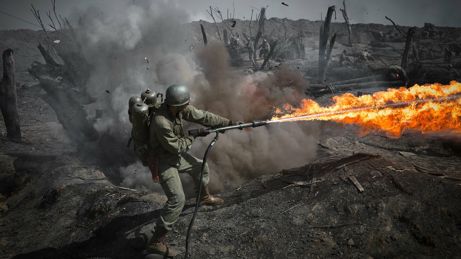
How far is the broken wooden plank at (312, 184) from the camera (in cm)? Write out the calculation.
Endpoints: (315, 174), (310, 192)
Real size ≈ 39.6 cm
Size in pixels = √((315 - 310)² + (192 - 174)²) = 19 px
Focal length ≈ 250 px
Depth = focal length × real size / size in pixels = 250 × 39.6 / 19 = 521.1 cm
